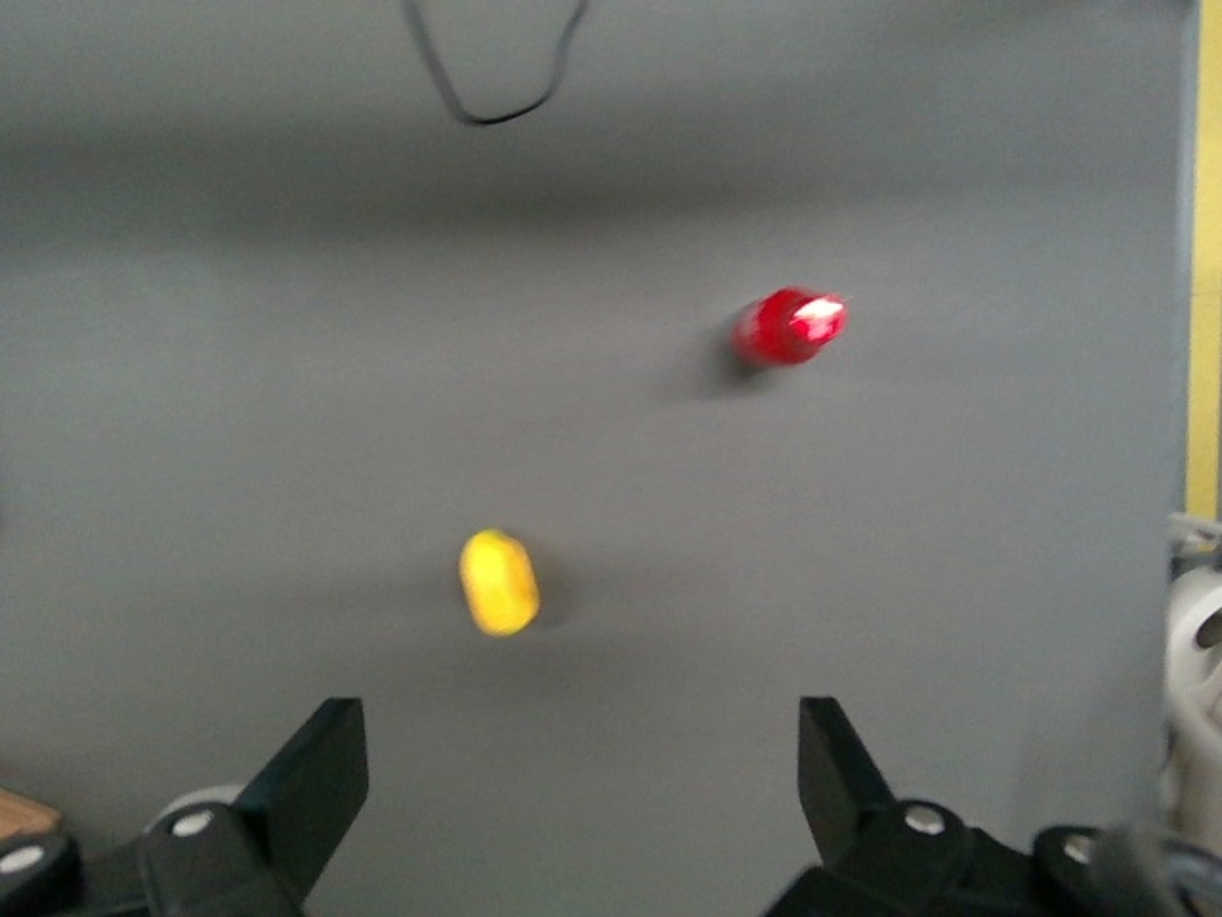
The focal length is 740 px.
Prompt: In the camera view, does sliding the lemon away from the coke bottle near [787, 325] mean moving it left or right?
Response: left

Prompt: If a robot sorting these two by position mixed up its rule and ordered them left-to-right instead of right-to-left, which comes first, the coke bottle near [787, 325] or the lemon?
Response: the lemon

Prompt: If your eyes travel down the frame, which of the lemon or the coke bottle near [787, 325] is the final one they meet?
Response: the lemon

